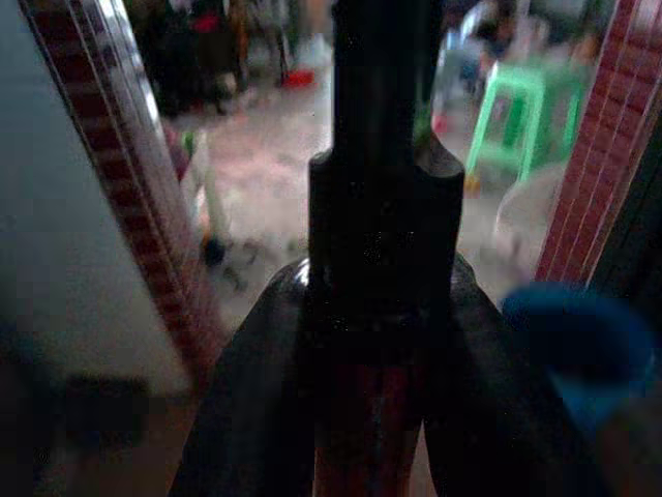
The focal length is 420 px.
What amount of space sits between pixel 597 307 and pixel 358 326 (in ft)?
3.00

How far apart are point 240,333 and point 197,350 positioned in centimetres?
87.1

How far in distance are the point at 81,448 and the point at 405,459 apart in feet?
3.29

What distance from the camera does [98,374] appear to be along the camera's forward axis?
2.904 feet

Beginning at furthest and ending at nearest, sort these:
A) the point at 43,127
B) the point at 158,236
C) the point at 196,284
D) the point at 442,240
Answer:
the point at 196,284 → the point at 158,236 → the point at 43,127 → the point at 442,240

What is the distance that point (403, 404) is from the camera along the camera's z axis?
72 mm

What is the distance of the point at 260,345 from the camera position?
0.06 m

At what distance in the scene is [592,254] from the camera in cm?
87.1

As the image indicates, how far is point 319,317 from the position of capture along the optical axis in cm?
6.8

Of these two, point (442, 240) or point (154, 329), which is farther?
point (154, 329)

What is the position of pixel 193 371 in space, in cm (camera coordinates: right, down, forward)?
(-29.5, 26.1, 89.2)

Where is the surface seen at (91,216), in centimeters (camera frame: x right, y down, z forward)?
(-37.9, -4.9, 65.8)

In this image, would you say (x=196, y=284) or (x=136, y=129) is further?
(x=196, y=284)

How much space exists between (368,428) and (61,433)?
102.3cm

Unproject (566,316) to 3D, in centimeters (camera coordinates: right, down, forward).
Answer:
(47.2, 13.8, 84.4)

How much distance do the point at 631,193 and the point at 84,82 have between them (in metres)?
0.92

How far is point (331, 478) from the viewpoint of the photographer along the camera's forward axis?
3.33 inches

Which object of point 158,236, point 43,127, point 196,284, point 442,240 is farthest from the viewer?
point 196,284

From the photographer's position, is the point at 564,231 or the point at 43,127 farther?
the point at 564,231

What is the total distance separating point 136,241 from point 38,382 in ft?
1.50

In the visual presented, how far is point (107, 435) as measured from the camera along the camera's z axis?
0.87 m

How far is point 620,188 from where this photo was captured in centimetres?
78.3

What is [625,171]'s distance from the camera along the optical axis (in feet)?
2.51
